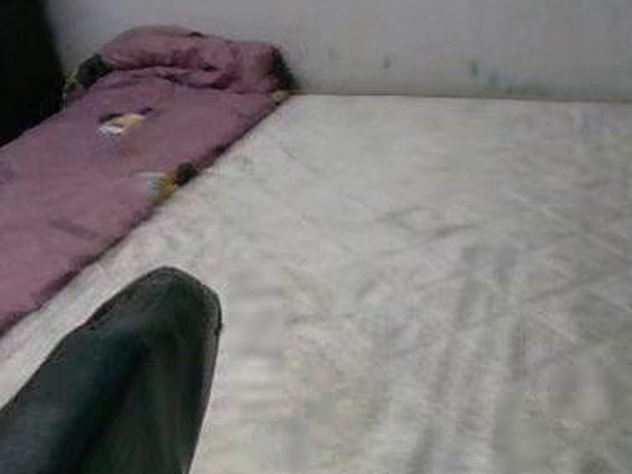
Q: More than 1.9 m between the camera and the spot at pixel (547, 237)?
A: no
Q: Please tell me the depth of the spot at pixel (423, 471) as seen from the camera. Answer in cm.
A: approx. 59.9 cm
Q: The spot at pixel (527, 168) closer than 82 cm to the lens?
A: no
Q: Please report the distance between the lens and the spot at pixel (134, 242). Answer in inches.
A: approx. 40.9 in
